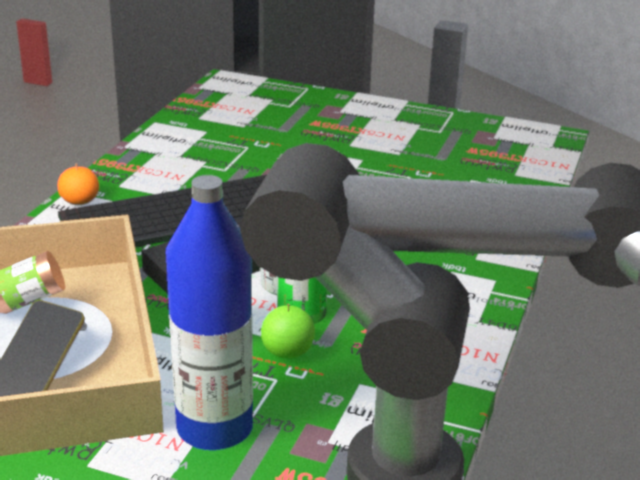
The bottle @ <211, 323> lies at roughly 3.6 feet from the camera.
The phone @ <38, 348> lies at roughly 4.1 feet from the camera.
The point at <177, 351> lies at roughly 3.7 feet from the camera.
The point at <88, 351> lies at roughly 4.3 feet from the camera.
